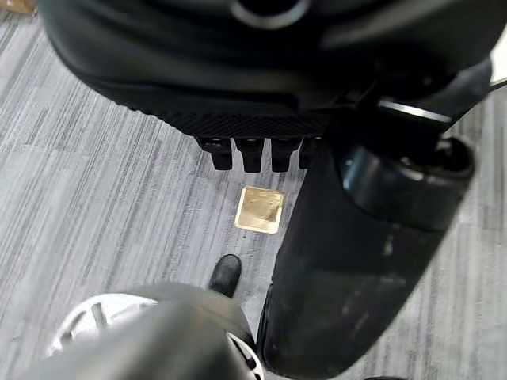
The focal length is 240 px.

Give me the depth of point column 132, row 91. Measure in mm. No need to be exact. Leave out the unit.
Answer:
60
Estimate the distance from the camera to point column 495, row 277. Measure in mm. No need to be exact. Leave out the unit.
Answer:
552
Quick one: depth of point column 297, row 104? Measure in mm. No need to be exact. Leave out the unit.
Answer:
62
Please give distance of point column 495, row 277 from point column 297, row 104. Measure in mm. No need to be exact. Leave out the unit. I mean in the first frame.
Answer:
746
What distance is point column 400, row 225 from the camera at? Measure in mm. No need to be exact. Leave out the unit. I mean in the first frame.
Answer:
52
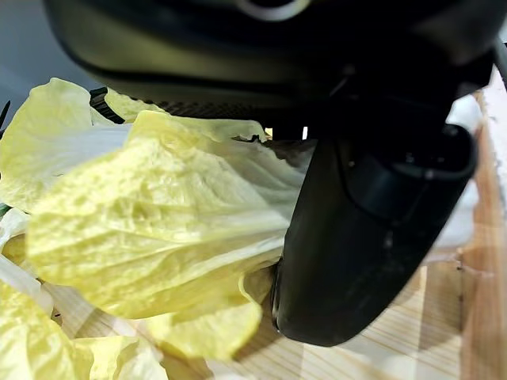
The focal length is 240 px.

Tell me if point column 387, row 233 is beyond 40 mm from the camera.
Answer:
yes
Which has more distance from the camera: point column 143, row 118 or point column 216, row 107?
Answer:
point column 143, row 118
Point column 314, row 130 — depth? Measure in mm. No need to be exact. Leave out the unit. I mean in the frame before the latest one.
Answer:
78
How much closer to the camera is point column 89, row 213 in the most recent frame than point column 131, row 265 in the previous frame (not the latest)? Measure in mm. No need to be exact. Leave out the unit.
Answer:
507
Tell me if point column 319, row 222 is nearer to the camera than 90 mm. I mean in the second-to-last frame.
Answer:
yes
